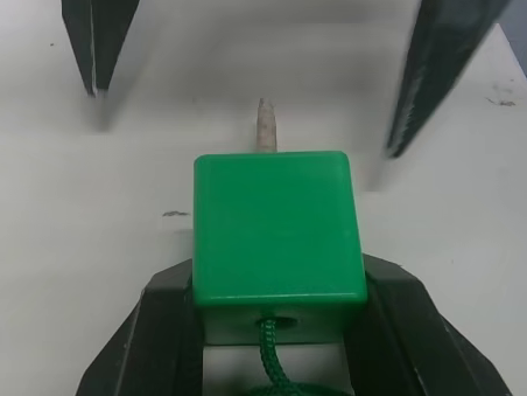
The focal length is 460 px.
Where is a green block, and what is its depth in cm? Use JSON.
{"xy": [278, 249], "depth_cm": 7.6}
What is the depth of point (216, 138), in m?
0.12
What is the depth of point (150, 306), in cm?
7.1
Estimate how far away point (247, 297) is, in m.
0.07
